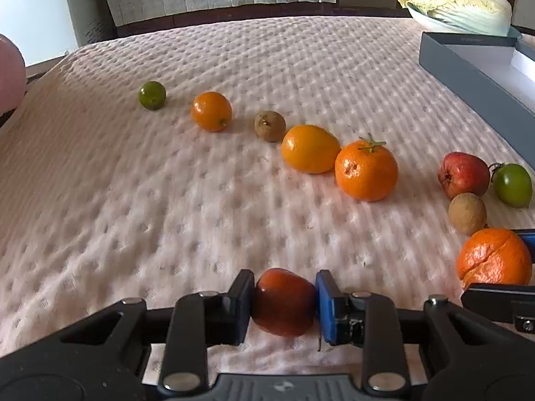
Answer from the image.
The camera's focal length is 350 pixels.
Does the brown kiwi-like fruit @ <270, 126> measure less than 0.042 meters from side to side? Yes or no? yes
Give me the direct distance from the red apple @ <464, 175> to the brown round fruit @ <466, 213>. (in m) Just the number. 0.028
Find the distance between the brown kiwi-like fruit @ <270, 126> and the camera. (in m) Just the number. 0.251
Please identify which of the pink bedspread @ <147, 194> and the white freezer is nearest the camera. pink bedspread
